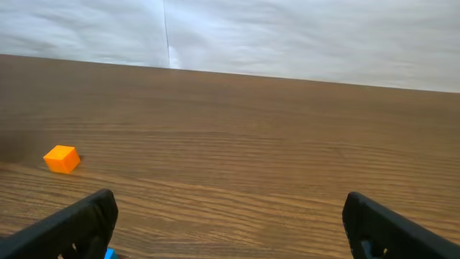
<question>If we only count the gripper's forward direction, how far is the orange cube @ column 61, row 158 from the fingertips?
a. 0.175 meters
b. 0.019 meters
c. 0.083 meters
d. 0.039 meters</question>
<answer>a</answer>
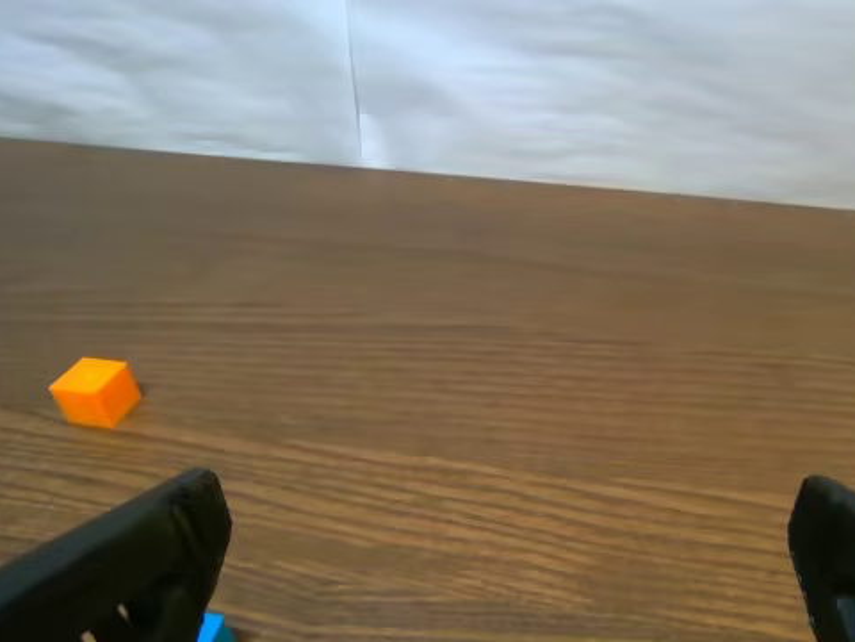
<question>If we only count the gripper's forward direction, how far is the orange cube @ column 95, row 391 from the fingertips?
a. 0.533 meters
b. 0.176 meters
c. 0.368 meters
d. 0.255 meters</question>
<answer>b</answer>
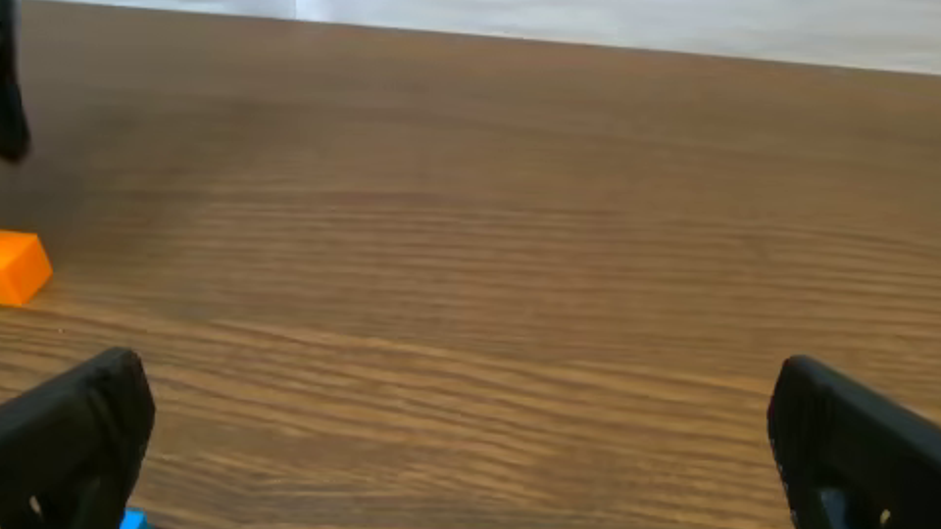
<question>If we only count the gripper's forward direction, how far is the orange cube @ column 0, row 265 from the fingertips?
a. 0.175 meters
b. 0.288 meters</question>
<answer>a</answer>
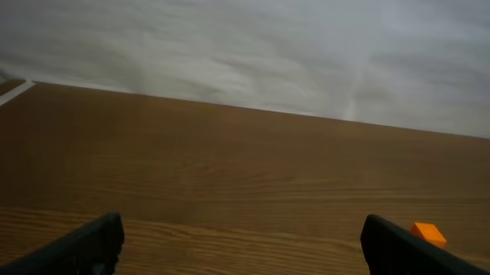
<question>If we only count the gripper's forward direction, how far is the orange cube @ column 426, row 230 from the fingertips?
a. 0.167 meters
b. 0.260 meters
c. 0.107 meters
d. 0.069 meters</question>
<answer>a</answer>
